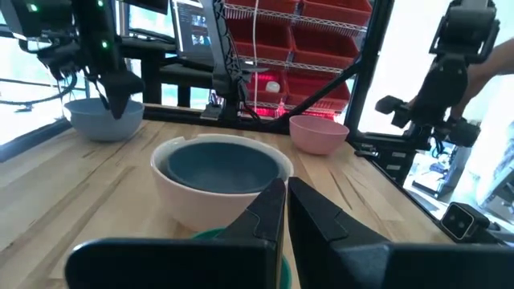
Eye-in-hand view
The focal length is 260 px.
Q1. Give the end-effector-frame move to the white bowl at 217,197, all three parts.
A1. Relative to the gripper's fingertips, the white bowl at 217,197 is positioned 0.053 m left, 0.080 m down and 0.131 m forward.

